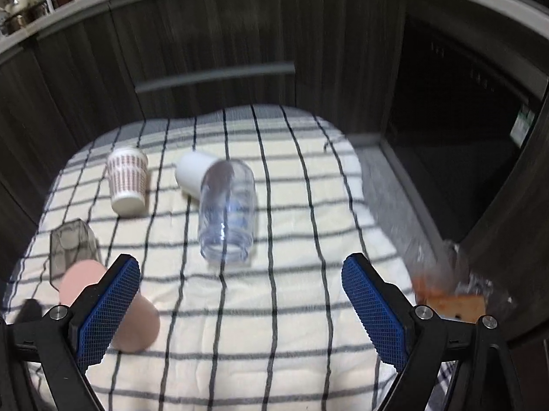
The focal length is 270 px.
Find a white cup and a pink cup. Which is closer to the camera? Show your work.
White cup: at (192, 168), depth ~ 36.5 cm
Pink cup: at (139, 329), depth ~ 23.1 cm
Depths: 23.1 < 36.5
Closer: pink cup
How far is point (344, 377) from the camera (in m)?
0.20
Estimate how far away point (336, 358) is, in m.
0.22
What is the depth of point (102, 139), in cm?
56.9
